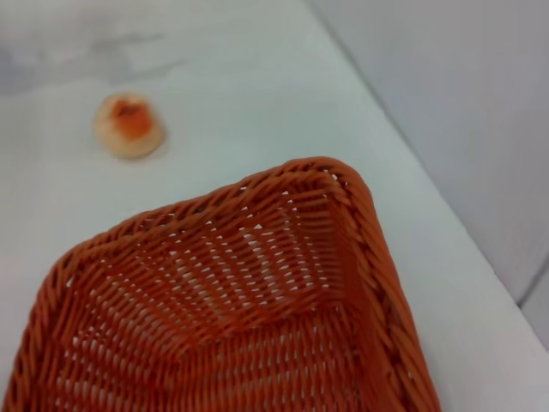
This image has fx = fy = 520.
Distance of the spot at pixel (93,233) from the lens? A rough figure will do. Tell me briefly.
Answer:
Around 44cm.
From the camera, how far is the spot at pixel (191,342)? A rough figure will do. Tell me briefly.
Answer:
Approximately 38cm.
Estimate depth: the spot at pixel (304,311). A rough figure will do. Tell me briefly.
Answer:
Maybe 38cm.
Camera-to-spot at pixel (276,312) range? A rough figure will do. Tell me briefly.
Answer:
Somewhere near 38cm.
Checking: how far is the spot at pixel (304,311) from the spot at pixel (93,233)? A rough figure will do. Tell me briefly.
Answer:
Straight line: 19cm.
